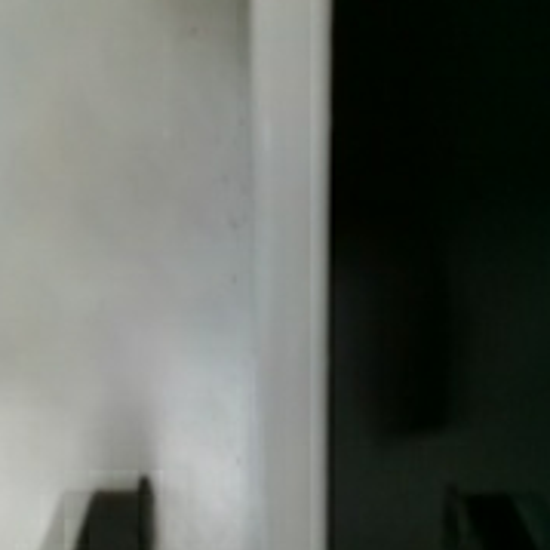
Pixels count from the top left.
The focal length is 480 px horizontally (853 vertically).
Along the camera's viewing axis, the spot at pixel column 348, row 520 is 0.095 metres out.
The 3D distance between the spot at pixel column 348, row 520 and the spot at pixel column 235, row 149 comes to 0.049 metres.
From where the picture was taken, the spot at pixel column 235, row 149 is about 0.070 metres away.
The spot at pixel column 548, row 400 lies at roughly 0.096 metres from the camera.
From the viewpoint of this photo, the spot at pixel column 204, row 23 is 0.066 metres away.
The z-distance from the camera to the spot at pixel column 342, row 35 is 0.076 metres.
